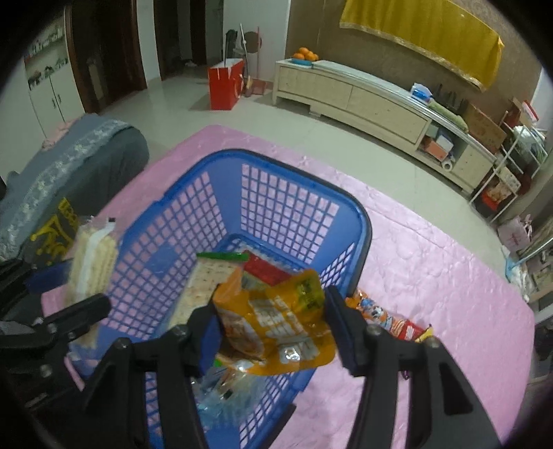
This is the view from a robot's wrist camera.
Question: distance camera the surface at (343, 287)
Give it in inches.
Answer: Approximately 5.4in.

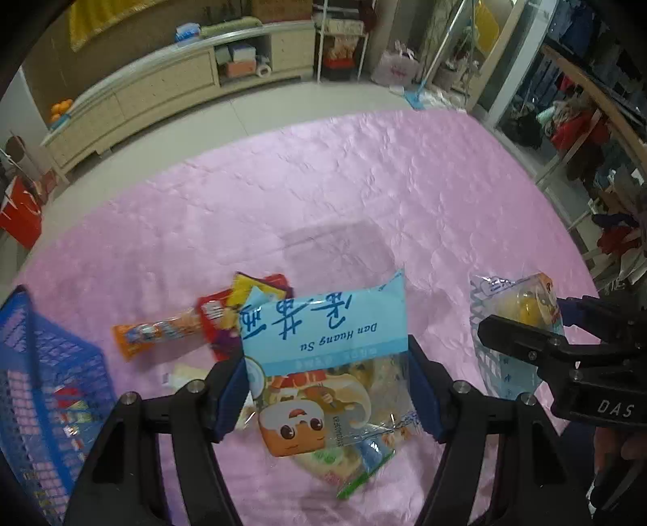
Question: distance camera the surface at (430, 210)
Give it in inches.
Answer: Approximately 10.6in.

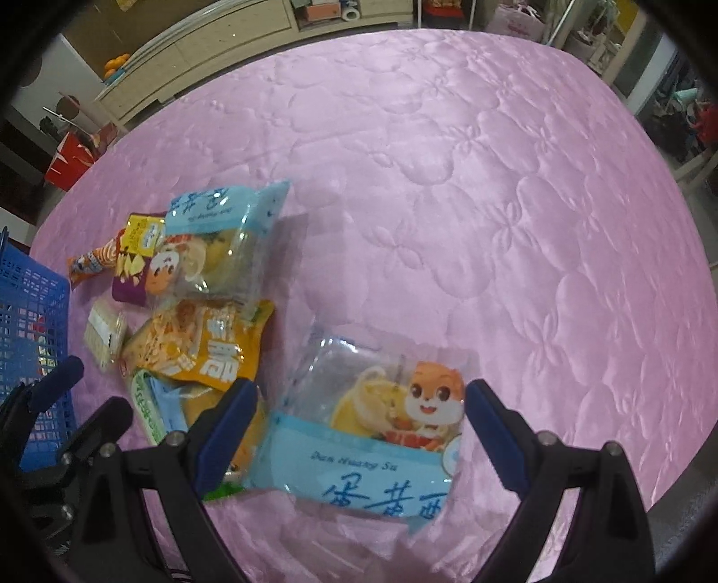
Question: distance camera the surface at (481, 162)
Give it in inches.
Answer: Approximately 6.2in.

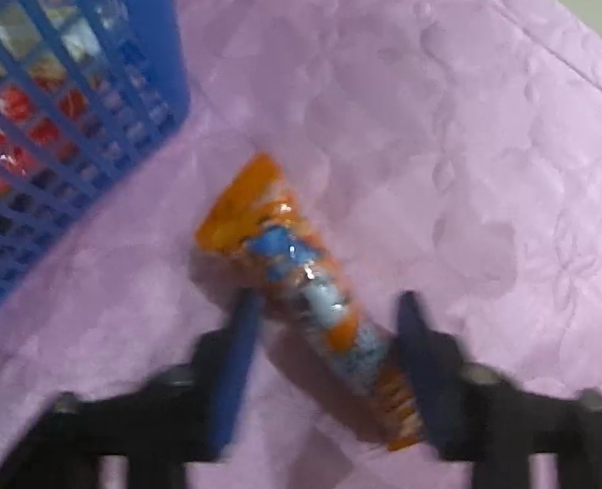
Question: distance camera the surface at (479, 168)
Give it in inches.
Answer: Approximately 5.5in.

